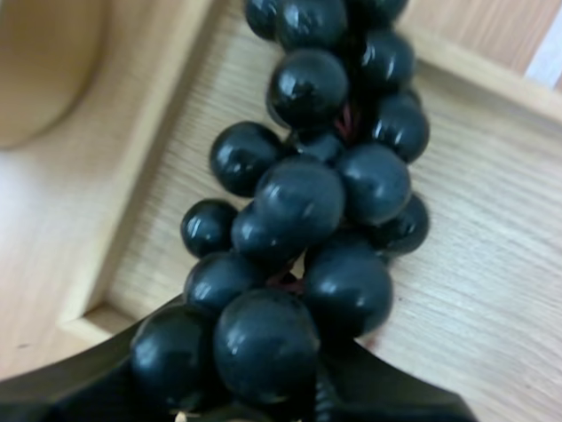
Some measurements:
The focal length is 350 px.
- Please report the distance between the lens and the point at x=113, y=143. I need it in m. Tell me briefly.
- The depth of the point at x=113, y=143 is 0.158 m.
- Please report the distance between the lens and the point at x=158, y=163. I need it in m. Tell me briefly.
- The depth of the point at x=158, y=163 is 0.144 m.
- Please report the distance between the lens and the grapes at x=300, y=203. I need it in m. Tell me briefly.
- The depth of the grapes at x=300, y=203 is 0.080 m.
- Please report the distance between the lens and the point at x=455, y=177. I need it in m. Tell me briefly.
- The depth of the point at x=455, y=177 is 0.130 m.
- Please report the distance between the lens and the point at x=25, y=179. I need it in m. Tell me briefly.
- The depth of the point at x=25, y=179 is 0.166 m.
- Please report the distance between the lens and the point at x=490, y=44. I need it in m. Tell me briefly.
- The depth of the point at x=490, y=44 is 0.132 m.
